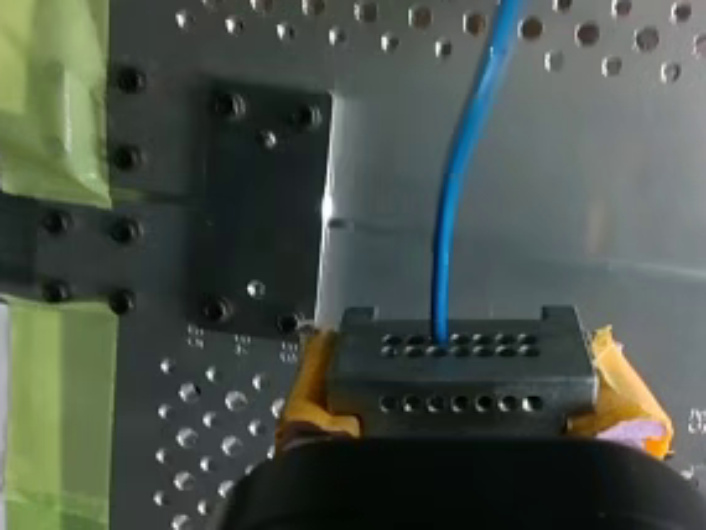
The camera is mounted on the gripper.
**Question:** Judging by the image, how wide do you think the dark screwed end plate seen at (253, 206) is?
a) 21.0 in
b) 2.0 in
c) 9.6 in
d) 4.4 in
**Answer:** b

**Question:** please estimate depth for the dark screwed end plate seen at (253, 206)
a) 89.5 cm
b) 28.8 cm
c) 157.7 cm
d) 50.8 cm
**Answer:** b

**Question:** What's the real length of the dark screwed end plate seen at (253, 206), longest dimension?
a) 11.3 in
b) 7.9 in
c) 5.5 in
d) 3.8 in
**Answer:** d

